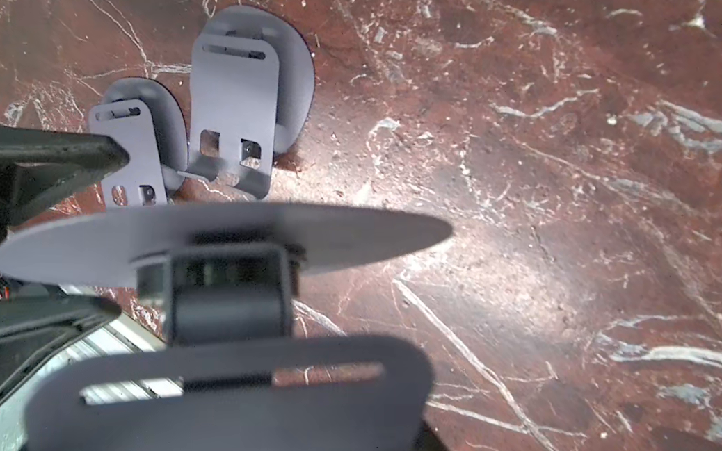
how much further is point (x=372, y=294) than point (x=362, y=443) from the cam
Answer in a sentence.
Answer: Point (x=372, y=294) is 21.7cm farther back.
I want to know how far point (x=286, y=83) is from the camera. Tell me briefly.
Answer: Roughly 25.9cm.
How far from the camera would you say point (x=443, y=184) is? Tell me briefly.
Answer: 25.9cm or so.
